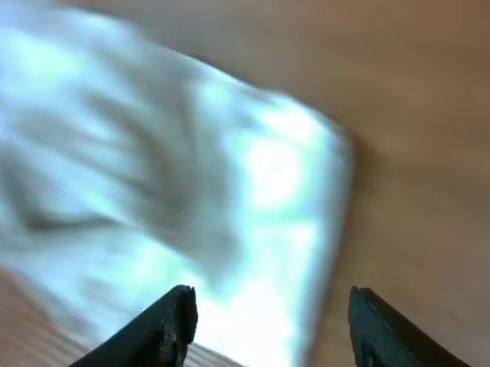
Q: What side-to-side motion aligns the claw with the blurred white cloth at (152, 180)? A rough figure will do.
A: The lateral shift required before the jaws line up with the blurred white cloth at (152, 180) is 8 centimetres left.
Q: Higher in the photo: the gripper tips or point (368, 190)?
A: In the photo, point (368, 190) appears higher than the gripper tips.
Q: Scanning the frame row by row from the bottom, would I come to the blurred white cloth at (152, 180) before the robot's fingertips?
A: No.
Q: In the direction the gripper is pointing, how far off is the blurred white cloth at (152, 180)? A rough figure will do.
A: Moving straight along its axis, the tool tip reaches the level of the blurred white cloth at (152, 180) after 12 centimetres.
